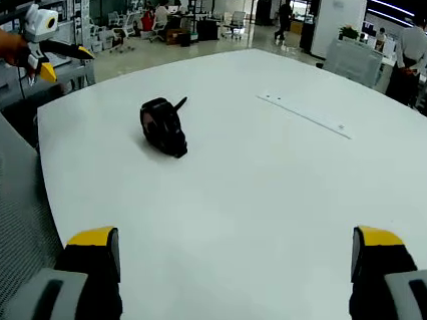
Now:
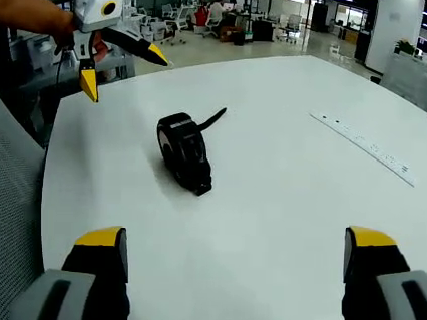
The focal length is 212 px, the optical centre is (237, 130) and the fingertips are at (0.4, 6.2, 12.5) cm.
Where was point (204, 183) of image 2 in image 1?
[182, 148]
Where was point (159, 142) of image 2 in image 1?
[142, 123]
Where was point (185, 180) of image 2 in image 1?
[167, 147]
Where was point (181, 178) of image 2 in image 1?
[164, 146]
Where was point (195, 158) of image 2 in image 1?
[174, 128]
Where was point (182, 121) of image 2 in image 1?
[161, 103]
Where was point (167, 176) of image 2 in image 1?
[151, 148]
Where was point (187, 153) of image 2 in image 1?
[169, 125]
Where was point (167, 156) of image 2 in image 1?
[150, 133]
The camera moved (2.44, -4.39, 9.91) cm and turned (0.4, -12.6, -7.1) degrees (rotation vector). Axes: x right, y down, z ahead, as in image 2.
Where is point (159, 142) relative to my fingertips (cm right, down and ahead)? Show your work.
Match in image 1: (142, 123)
Lens distortion: too large to triangulate
Estimated depth ~ 29.5 cm
Right of the camera ~ -11.4 cm
Down from the camera ~ 1.8 cm
From the fingertips = (right, down, depth) - fingertips = (-11.4, 1.8, 29.5) - (0.4, 6.2, 12.5) = (-11.8, -4.4, 17.0) cm
Would the fingertips close on that exact spot? no
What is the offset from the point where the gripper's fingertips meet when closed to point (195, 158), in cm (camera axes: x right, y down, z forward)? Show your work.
Match in image 1: (174, 128)
Lens distortion: small
Corrected for the turn = (174, 128) rotated by (-0.4, 12.6, 7.1) degrees = (223, 125)
Parallax in y = 125 - 158 = -33 px
Pixels from centre = 125 - 130 = -5 px
Depth = (focal length * move down - pixels from centre * move ahead) / parallax = (212 * (-4.39) - (-5) * 9.91) / (-33) = (-930.68 - (-49.55)) / (-33) = -881.13 / (-33) = 26.7 cm
Right of the camera ~ -5.4 cm
Down from the camera ~ 3.7 cm
From the fingertips = (right, down, depth) - fingertips = (-5.4, 3.7, 26.7) - (0.4, 6.2, 12.5) = (-5.8, -2.5, 14.2) cm
Would the fingertips close on that exact spot? no
